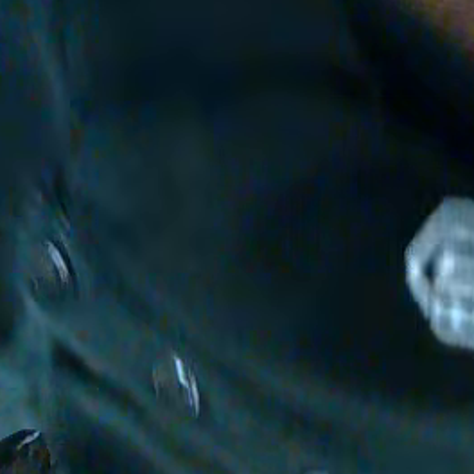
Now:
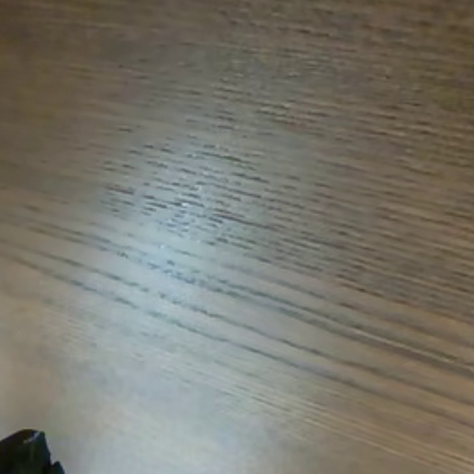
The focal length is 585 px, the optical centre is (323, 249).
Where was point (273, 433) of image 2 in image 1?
out of view
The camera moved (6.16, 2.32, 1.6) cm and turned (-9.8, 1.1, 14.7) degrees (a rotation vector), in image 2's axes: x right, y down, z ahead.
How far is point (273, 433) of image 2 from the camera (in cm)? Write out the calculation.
Same point in image 1: out of view, so can't triangulate
Depth ≈ 19.9 cm
